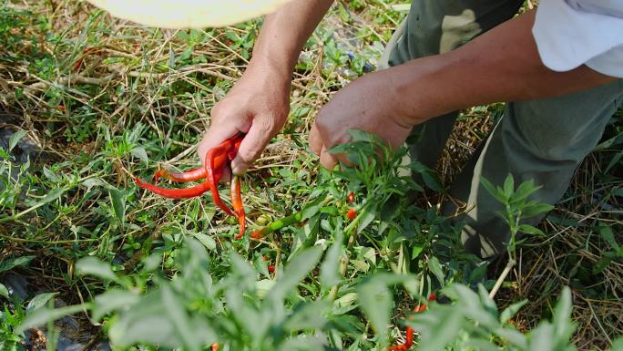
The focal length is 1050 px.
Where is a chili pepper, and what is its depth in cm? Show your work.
Location: (202, 170)
Edges: (154, 180), (241, 141)
Size in pixels = sqrt((241 - 154)^2 + (180 - 141)^2) = 95 px
Real size: about 9.9 cm
Distance from the camera = focal length * real size / size in pixels = 1050 * 9.9 / 95 = 109.4 cm
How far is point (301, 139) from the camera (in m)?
1.321
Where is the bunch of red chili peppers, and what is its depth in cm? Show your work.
Location: (209, 181)
Edges: (136, 181), (240, 180)
Size in pixels = sqrt((240 - 136)^2 + (181 - 180)^2) = 104 px
Real size: about 10.6 cm
Distance from the camera = focal length * real size / size in pixels = 1050 * 10.6 / 104 = 107.0 cm
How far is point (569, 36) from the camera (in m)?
0.896
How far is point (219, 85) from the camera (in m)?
1.388
